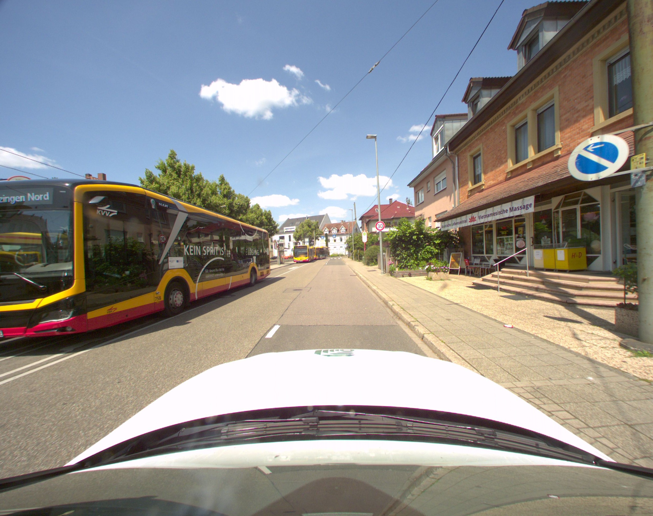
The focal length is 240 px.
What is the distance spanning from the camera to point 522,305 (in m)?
5.86

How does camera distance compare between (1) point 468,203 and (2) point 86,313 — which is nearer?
(2) point 86,313

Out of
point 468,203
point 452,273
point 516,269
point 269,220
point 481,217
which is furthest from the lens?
point 269,220

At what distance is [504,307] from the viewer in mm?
5856

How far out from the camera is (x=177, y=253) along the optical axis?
31.8ft

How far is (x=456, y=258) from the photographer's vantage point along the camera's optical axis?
513 inches

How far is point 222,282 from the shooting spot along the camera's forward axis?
928 cm

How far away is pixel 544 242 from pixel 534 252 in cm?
111

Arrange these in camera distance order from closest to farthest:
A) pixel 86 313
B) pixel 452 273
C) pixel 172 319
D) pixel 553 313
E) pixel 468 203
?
1. pixel 86 313
2. pixel 553 313
3. pixel 172 319
4. pixel 468 203
5. pixel 452 273

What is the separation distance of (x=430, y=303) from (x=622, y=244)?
18.2 ft

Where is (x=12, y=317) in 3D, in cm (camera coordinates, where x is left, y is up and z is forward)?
(530, -100, 407)

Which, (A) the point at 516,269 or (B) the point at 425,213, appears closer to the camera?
(A) the point at 516,269

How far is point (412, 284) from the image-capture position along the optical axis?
10.5 meters

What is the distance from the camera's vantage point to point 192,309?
748 centimetres

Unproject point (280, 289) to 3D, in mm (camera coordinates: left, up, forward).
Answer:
(2373, -1511, 11470)

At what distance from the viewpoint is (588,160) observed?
11.7 ft

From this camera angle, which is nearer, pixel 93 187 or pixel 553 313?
pixel 93 187

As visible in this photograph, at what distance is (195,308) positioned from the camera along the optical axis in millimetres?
7757

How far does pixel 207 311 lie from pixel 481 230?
41.3 ft

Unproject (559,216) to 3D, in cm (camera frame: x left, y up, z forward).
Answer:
(-725, 127, 774)

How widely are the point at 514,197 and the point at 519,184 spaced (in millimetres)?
860

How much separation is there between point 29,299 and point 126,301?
1.28m

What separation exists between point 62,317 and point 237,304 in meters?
4.10
